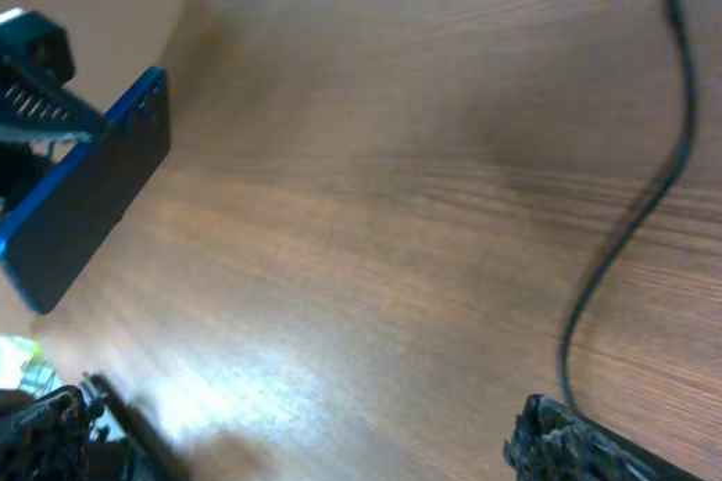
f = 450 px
Am I, at my fingertips, closer than 100 mm to the slim rectangular blue-screened phone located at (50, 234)? True or false? Answer: False.
